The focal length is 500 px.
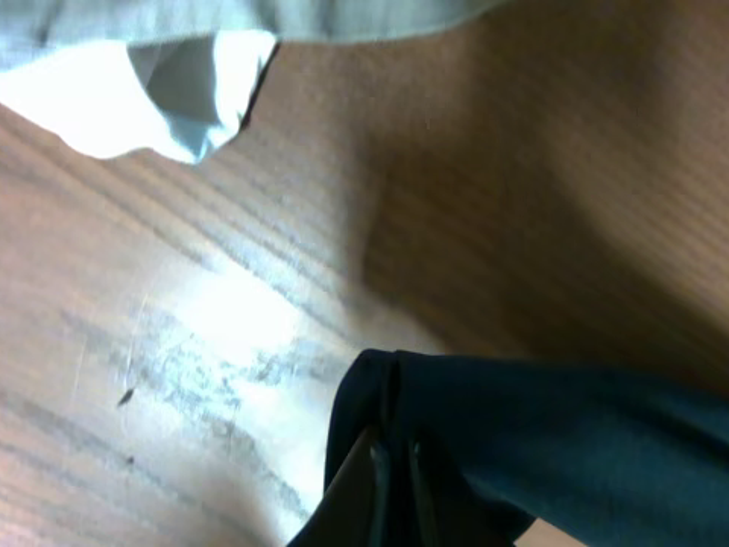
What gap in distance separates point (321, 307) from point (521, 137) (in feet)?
0.272

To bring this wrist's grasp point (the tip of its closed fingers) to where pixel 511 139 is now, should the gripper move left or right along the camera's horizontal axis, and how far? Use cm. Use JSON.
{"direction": "right", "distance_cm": 3.9}

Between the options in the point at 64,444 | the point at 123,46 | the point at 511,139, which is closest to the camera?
the point at 123,46

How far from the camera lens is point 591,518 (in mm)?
174

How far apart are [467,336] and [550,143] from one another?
67mm

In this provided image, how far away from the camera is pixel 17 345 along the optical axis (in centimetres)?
16.4

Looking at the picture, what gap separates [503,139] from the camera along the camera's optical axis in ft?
0.492

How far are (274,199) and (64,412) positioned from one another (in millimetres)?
99

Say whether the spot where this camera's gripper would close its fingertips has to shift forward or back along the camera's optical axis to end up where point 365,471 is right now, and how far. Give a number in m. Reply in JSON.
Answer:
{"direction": "back", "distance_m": 0.023}

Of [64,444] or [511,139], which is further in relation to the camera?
[64,444]

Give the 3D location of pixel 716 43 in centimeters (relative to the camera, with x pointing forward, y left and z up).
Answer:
(14.4, -10.9, 7.1)

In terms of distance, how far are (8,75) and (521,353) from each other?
0.515 ft

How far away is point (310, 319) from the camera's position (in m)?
0.162

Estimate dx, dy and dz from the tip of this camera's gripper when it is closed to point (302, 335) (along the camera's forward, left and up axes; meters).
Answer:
(0.068, 0.026, 0.014)

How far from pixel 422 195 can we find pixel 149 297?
92mm

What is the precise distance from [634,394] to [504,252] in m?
0.069

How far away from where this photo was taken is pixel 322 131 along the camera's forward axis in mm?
150

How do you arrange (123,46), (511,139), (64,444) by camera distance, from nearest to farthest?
(123,46) → (511,139) → (64,444)

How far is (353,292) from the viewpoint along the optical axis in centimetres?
16.0

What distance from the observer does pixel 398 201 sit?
0.505 ft

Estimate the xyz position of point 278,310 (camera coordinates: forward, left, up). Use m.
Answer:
(0.161, 0.027, -0.012)

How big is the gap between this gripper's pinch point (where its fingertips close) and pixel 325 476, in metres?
0.074

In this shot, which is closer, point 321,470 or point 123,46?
point 123,46

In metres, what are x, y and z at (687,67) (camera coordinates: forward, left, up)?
(0.145, -0.100, 0.064)

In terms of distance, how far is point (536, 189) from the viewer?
0.501ft

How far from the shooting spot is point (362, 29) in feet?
0.364

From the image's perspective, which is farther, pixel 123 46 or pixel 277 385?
pixel 277 385
